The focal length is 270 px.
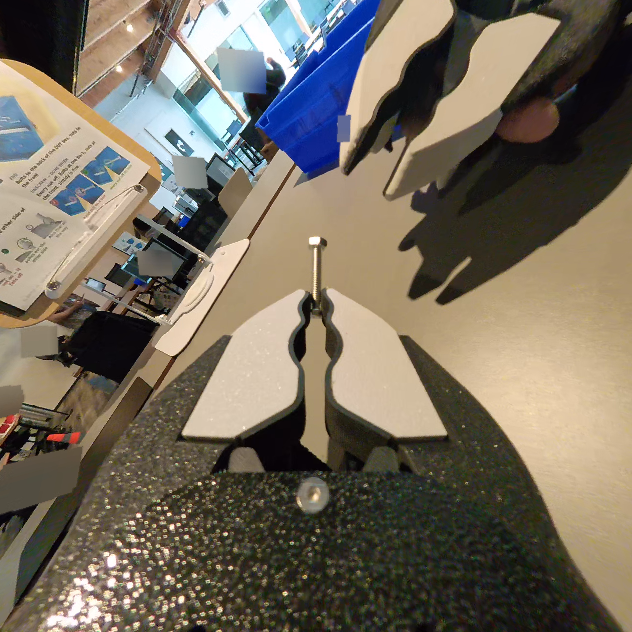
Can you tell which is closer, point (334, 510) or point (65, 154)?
point (334, 510)

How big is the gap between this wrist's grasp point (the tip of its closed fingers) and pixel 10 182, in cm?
49.1

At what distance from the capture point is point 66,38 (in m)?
2.64

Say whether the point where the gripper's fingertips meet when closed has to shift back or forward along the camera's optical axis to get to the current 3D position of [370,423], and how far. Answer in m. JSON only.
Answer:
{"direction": "back", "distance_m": 0.077}

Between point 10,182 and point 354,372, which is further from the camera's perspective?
point 10,182

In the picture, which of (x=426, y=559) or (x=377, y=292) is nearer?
(x=426, y=559)

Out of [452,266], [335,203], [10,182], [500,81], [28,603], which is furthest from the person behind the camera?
[10,182]

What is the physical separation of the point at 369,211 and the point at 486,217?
0.12 m

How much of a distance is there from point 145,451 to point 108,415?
1.646 ft

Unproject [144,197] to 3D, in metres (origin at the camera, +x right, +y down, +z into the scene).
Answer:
(-0.283, -0.197, 0.438)

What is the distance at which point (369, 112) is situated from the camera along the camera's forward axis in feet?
0.42

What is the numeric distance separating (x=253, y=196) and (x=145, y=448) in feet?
2.10

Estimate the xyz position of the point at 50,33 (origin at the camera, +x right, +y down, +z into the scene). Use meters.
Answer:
(-2.560, -2.722, 2.554)

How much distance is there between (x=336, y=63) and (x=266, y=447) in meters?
0.38

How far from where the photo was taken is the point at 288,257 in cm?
33.4

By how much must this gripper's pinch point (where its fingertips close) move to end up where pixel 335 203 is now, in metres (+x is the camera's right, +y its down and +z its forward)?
(0.025, -0.130, 0.186)

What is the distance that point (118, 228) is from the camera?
1.375ft

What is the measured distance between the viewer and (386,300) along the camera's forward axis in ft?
0.64

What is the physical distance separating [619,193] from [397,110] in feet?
0.40

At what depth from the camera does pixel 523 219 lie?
16.1 cm

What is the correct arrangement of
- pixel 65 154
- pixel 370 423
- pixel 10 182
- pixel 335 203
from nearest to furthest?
pixel 370 423
pixel 335 203
pixel 10 182
pixel 65 154

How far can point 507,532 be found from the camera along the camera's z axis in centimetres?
4.7

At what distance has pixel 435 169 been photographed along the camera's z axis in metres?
0.12

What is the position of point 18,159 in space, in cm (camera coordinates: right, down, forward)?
(-40.6, -21.4, 36.2)

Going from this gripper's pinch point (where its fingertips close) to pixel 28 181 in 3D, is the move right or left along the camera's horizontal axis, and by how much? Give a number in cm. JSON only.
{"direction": "left", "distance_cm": 39.6}

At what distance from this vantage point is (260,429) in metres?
0.07

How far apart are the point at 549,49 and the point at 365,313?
0.434 ft
